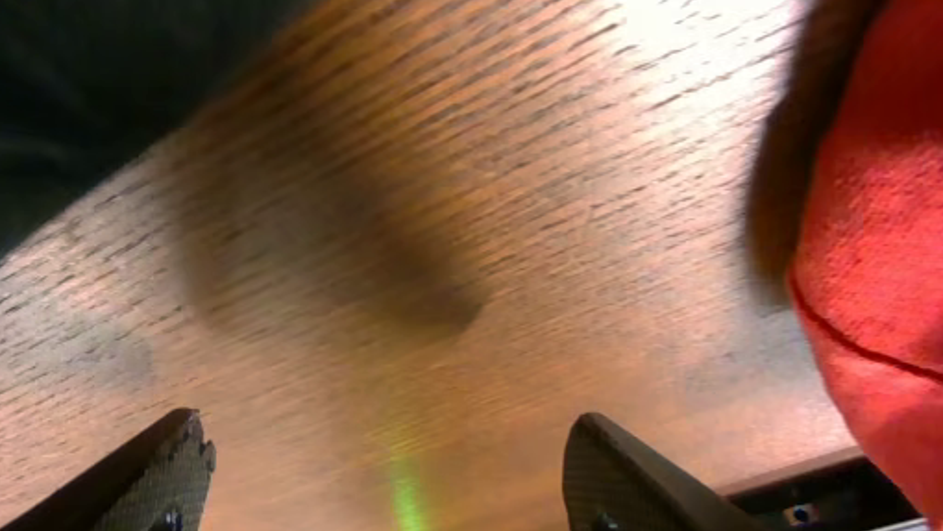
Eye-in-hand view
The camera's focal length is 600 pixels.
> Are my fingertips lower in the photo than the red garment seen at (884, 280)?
Yes.
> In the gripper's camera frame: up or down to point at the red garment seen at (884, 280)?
Up.
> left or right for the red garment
Right.
